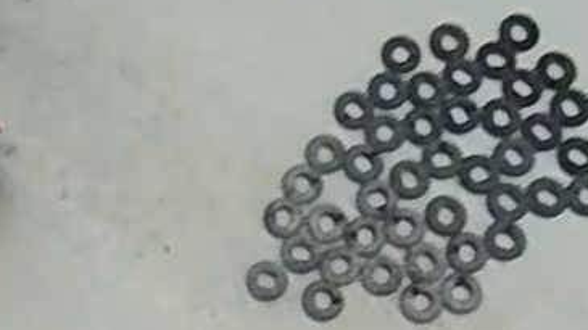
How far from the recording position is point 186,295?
0.265 metres

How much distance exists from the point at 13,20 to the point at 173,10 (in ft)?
0.146

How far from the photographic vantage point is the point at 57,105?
0.913 feet

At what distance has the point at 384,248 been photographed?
27.0cm

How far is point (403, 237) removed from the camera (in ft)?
0.891

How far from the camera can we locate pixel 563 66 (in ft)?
0.940

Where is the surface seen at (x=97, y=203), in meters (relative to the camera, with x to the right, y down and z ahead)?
(-0.052, 0.010, 0.270)

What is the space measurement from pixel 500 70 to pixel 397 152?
0.036 metres

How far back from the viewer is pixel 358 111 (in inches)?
11.03

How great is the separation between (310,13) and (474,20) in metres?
0.044

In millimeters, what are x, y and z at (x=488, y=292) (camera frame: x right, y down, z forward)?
(49, 33, 269)

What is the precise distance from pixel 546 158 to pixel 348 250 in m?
0.057

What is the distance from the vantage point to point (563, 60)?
28.7 cm

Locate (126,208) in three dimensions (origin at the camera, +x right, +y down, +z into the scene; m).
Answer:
(-0.044, 0.011, 0.270)

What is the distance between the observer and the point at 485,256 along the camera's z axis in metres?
0.271

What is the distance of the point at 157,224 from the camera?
0.270 meters

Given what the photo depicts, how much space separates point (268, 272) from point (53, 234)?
5.7 centimetres

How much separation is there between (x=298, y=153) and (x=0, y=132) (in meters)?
0.079
